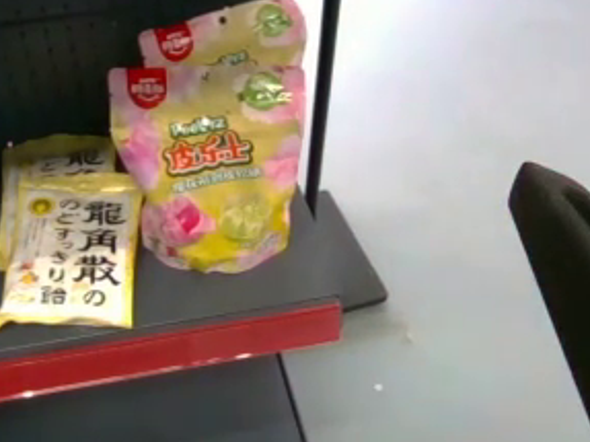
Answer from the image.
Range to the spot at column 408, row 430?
Its depth is about 45in.
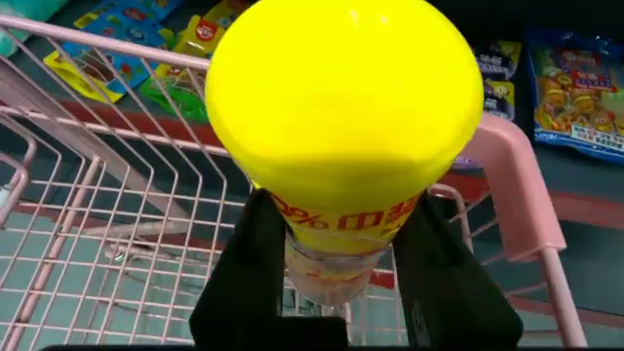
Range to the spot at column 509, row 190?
Its depth is about 7in.
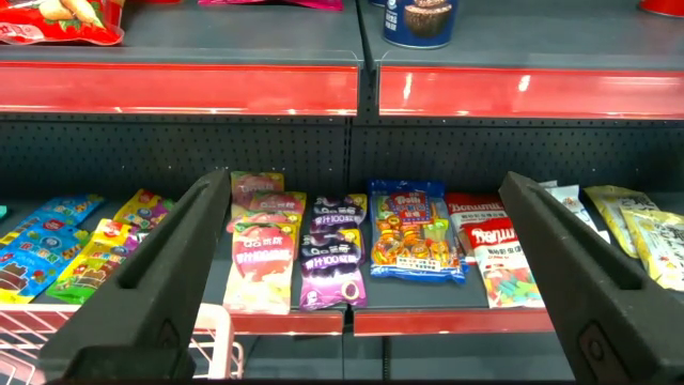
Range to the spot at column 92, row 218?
Its depth is about 28in.
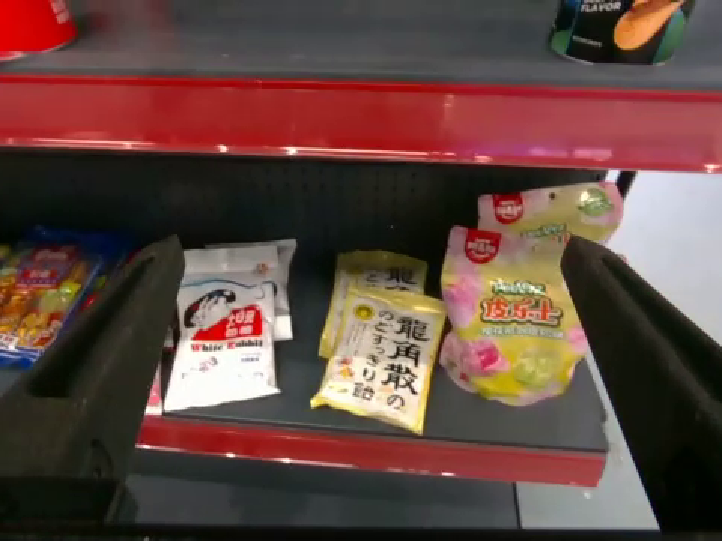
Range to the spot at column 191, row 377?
Its depth is about 23in.
